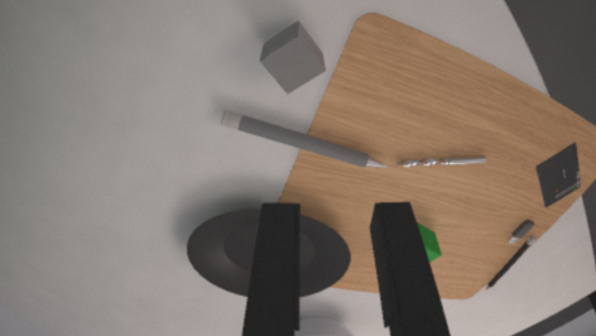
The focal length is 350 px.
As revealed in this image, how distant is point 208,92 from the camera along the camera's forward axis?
257 mm

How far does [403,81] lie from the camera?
24.8cm

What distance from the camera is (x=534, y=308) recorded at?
567mm

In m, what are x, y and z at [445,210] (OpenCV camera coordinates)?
(0.154, 0.045, 0.345)

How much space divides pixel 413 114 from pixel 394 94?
26mm

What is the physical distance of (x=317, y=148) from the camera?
27.5cm

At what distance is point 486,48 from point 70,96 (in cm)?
34.1

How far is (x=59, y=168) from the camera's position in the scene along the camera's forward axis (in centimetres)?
31.0

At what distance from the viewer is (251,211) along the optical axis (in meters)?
0.315

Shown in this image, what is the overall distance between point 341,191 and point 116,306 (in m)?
0.460

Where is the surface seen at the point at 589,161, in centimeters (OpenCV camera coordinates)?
(32.7, -0.4, 30.1)

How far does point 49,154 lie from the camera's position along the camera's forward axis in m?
0.297

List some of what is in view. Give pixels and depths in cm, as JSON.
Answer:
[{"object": "USB stick", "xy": [520, 230], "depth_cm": 36.5}, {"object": "card", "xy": [560, 174], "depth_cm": 31.3}, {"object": "pencil", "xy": [512, 260], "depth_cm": 41.3}, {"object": "plate", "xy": [234, 248], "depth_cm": 37.9}, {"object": "block", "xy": [292, 57], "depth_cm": 20.7}, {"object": "marker", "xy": [298, 139], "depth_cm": 27.1}]

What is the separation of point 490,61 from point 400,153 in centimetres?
10.9

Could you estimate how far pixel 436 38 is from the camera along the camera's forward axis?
0.736 feet
